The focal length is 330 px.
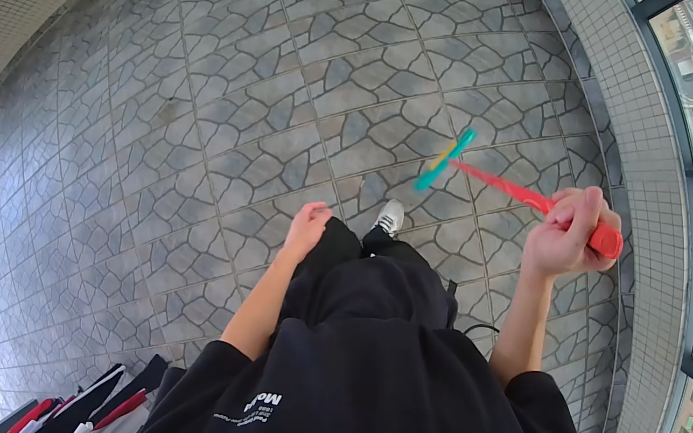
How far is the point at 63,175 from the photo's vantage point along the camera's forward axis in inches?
64.23

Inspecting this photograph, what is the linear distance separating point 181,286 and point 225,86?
1.082 meters

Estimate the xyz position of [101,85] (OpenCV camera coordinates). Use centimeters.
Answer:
(-149.6, -92.1, 155.0)

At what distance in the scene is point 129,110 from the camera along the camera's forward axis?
157.5 cm

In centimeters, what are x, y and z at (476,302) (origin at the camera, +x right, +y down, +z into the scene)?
(63.9, 39.9, 148.9)

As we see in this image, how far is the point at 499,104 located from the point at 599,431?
212.5 cm

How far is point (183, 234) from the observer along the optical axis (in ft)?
5.308

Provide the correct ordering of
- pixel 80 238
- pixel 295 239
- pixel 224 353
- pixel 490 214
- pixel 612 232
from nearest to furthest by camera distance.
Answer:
1. pixel 612 232
2. pixel 224 353
3. pixel 295 239
4. pixel 490 214
5. pixel 80 238

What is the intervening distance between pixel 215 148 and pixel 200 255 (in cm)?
55.9

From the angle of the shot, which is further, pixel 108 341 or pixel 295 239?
pixel 108 341

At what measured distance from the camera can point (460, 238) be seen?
1493 mm

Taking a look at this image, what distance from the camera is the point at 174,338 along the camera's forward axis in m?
1.619

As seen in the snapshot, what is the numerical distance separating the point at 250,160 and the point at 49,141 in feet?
5.628

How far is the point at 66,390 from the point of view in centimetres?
174.4

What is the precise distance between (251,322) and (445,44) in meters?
1.574

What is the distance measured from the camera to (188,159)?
158.0 centimetres

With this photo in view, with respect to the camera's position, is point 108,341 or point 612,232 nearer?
point 612,232

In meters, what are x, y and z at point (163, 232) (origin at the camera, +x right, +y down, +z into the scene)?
(-1.003, 0.052, 1.626)

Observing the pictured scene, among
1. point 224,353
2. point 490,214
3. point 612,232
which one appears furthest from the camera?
point 490,214

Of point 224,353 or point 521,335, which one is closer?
point 521,335

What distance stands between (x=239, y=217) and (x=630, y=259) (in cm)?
212.2

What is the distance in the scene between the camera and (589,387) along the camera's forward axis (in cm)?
139.2

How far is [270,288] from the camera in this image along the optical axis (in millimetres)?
501
